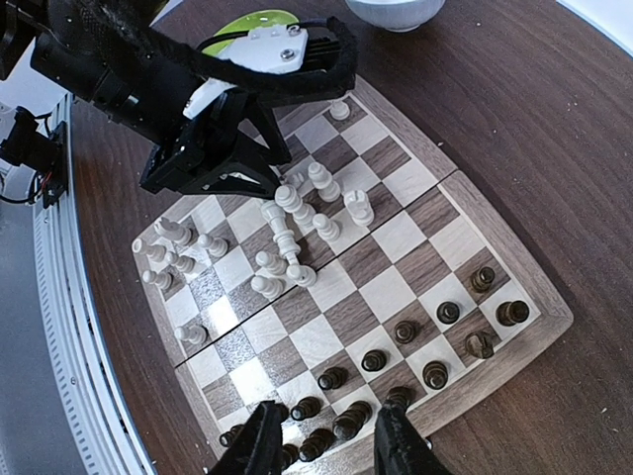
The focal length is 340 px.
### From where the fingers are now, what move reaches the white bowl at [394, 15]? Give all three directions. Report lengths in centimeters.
right 6.8 cm / up 17.3 cm / forward 27.6 cm

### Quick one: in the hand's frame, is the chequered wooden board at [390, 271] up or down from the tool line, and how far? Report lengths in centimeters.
down 3.0 cm

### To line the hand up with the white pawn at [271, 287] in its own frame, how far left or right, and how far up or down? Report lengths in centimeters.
left 3.9 cm / down 4.6 cm

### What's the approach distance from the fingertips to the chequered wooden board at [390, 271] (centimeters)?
approx. 14.0 cm

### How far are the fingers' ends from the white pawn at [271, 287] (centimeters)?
approx. 15.6 cm

